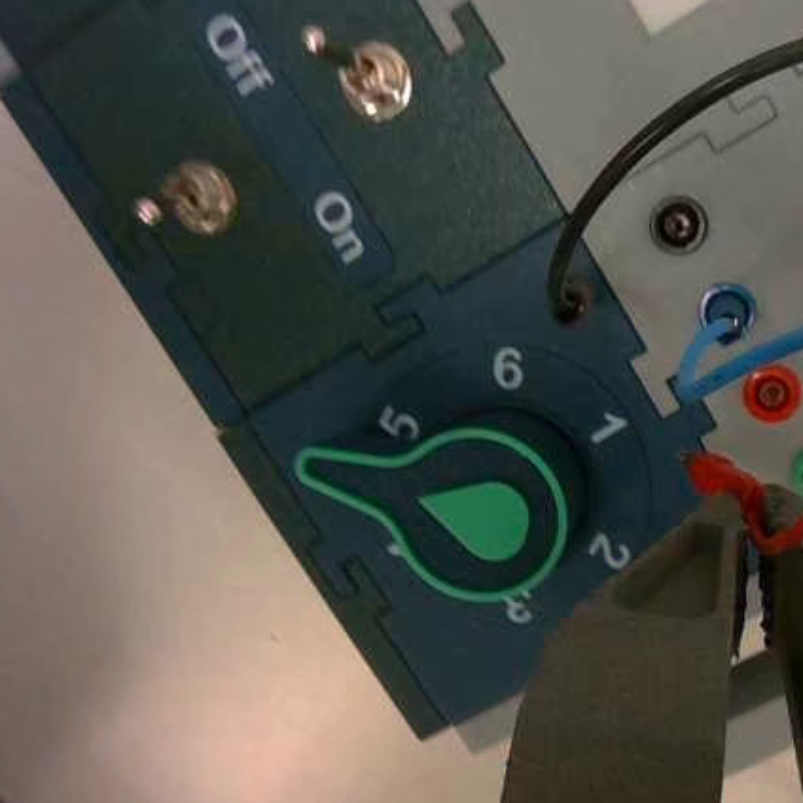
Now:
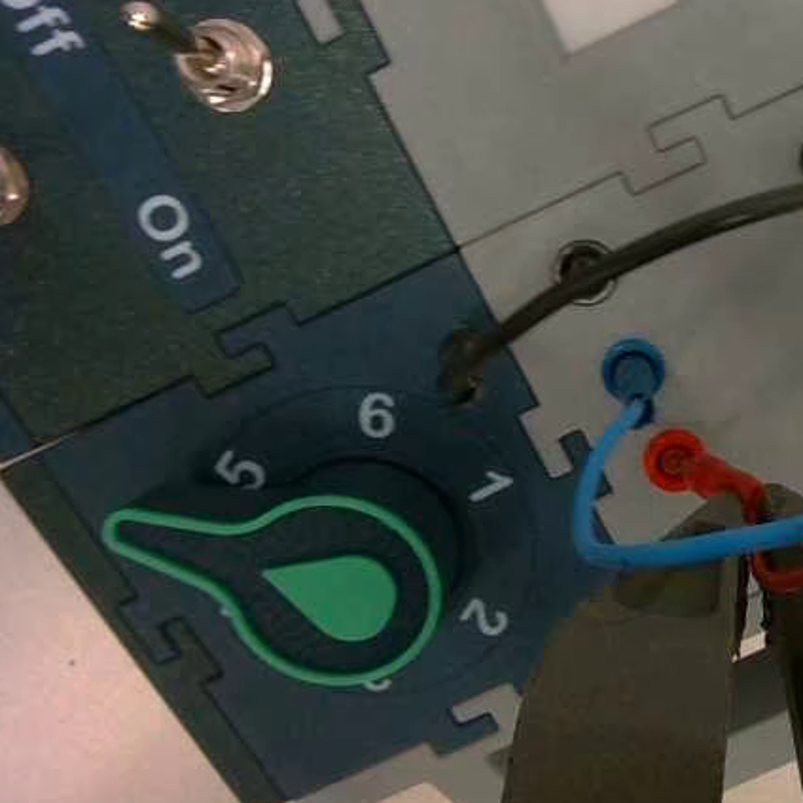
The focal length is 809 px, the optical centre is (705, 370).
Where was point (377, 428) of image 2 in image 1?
[509, 381]
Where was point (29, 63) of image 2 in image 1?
[236, 100]
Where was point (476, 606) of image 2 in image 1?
[601, 541]
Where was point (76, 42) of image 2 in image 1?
[268, 80]
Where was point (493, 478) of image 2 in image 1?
[610, 420]
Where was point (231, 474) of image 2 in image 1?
[393, 427]
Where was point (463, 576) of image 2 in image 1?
[589, 512]
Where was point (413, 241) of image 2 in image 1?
[531, 213]
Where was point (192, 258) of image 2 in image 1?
[356, 244]
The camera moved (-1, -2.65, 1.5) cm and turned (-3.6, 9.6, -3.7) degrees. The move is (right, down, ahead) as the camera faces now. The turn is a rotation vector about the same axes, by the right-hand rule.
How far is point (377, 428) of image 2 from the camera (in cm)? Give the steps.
Same point in image 1: (509, 381)
Lens distortion: small
With the camera's turn undone = (509, 381) rotated by (3.6, -9.6, 3.7) degrees = (359, 311)
Disparity in y = 311 - 428 = -117 px
Pixels from centre = 311 - 370 = -59 px
Depth = (focal length × move down - pixels from centre × move ahead) / disparity = (809 × (-2.65) - (-59) × 1.5) / (-117) = (-2143.85 - (-88.5)) / (-117) = -2055.35 / (-117) = 17.6 cm
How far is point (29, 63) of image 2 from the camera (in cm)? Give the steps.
Same point in image 1: (236, 100)
Lens distortion: too large to triangulate
Depth by eye ≈ 15.2 cm
